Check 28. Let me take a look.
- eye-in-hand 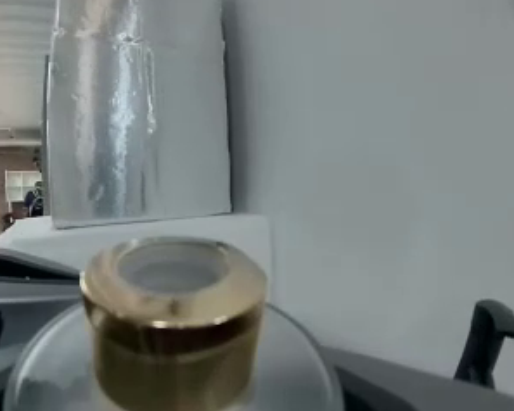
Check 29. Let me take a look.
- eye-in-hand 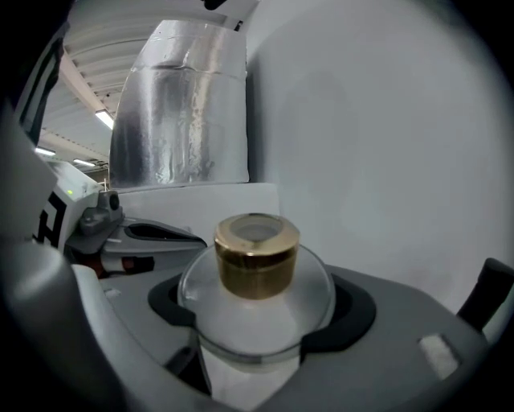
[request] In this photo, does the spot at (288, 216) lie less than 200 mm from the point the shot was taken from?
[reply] no
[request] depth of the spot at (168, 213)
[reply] Close to 196 mm.
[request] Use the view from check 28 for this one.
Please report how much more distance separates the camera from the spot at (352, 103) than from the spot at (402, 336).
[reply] The gap is 57 mm.
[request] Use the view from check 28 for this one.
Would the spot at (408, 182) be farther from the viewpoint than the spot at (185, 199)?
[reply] no
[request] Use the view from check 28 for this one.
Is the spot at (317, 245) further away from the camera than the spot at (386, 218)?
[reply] yes
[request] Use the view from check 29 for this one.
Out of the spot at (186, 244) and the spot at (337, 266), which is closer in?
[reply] The spot at (186, 244) is the nearer one.
